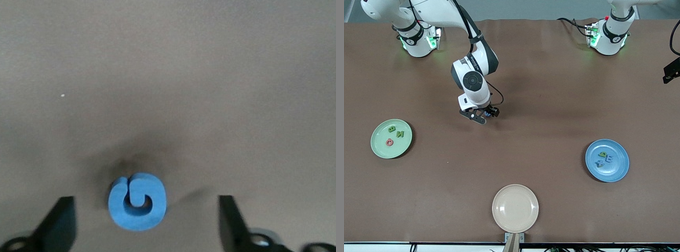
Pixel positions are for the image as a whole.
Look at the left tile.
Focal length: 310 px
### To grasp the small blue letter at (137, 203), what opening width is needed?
1.2in

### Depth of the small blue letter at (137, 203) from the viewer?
6.4in

